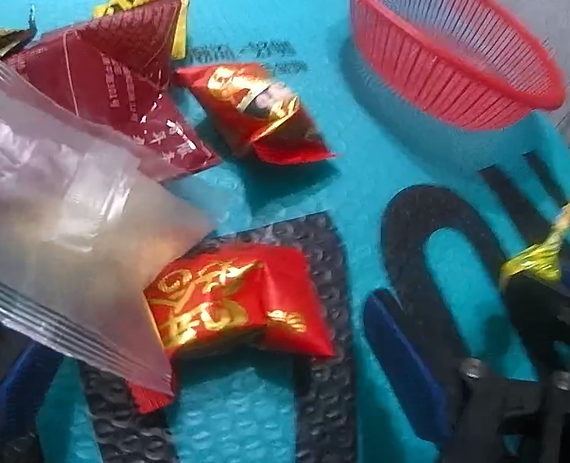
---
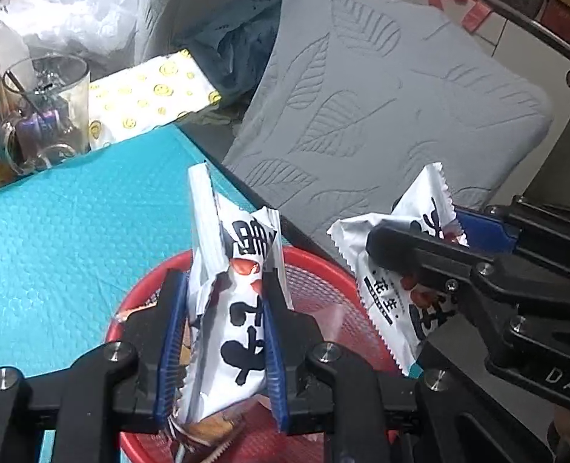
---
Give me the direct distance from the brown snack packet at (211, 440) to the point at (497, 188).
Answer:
469 millimeters
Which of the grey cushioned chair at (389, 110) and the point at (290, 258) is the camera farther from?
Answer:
the grey cushioned chair at (389, 110)
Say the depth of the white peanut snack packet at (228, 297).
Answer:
100 millimeters
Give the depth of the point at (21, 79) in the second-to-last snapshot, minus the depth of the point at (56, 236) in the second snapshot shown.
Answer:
-175 millimeters
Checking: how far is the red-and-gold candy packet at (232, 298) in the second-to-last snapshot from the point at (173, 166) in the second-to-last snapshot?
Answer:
44 millimeters
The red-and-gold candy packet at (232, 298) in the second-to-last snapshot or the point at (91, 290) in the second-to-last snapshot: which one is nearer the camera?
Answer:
the point at (91, 290) in the second-to-last snapshot
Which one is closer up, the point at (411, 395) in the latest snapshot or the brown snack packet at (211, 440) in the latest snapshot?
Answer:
the point at (411, 395) in the latest snapshot
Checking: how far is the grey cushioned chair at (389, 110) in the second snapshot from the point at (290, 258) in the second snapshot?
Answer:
345 millimeters
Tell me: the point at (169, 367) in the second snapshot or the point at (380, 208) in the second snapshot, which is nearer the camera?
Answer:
the point at (169, 367) in the second snapshot
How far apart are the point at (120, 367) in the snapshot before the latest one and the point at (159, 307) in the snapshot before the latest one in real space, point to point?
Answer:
24 millimeters
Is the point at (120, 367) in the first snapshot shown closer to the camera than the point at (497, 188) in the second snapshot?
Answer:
yes
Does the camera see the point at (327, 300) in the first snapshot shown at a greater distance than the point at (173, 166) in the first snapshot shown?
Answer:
yes
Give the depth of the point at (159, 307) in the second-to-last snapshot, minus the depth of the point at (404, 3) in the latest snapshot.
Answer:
-389 millimeters
